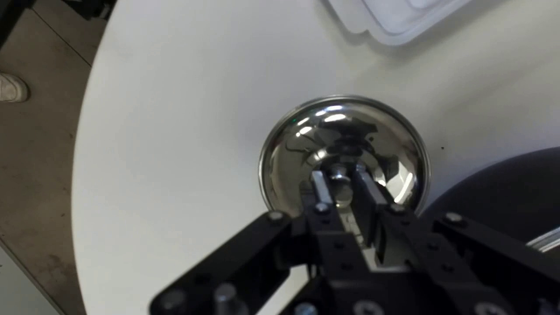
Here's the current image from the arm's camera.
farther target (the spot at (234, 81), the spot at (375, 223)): the spot at (234, 81)
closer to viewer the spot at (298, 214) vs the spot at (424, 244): the spot at (424, 244)
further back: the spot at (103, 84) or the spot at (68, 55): the spot at (68, 55)
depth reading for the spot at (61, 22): 105.9 cm
